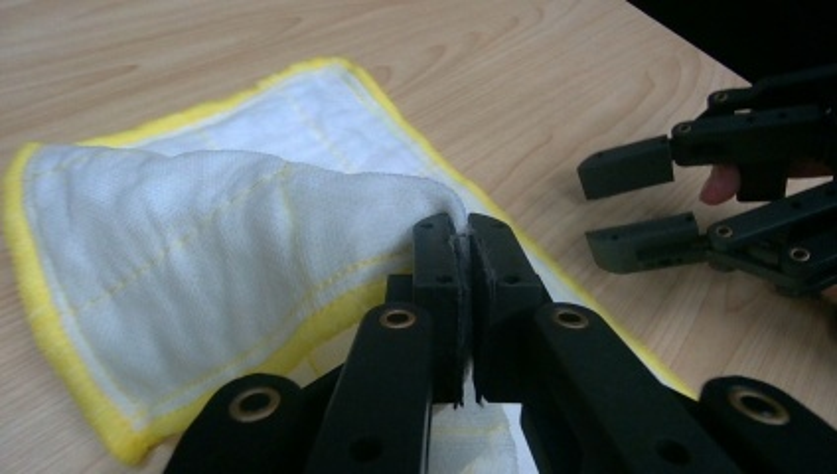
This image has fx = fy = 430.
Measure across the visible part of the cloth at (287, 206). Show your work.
Actual size ~ 17.2 cm
Edge pixels: (32, 327), (427, 141)
Size in the image = sqrt((427 - 32)**2 + (327 - 141)**2) = 437 px
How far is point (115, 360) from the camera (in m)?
0.122
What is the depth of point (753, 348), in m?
0.203
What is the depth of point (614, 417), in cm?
5.1
